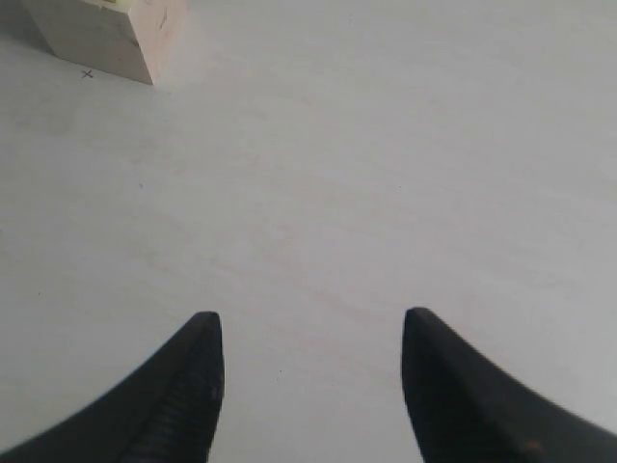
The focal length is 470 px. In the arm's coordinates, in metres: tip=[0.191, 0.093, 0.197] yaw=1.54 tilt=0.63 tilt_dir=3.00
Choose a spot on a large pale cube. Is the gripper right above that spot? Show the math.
Large pale cube: at (120, 38)
Going straight down, the gripper lands at: (276, 343)
Error right in the image ≈ -0.116 m
Error up in the image ≈ 0.203 m
Image right, in the arm's axes = (cos(yaw), sin(yaw)) = (cos(1.54), sin(1.54)) = (0.031, 1.000)
Image up, in the arm's axes = (-sin(yaw), cos(yaw)) = (-1.000, 0.031)
Move = error right · image right + error up · image up = -0.116 · (0.031, 1.000) + 0.203 · (-1.000, 0.031) = (-0.207, -0.110) m
Target = tip + move = (0.191, 0.093) + (-0.207, -0.110) = (-0.016, -0.017) m
Length of the move = √((-0.207)² + (-0.110)²) = 0.234 m
Lined up (within 0.02 m)? 0.234 ≥ 0.02, so no
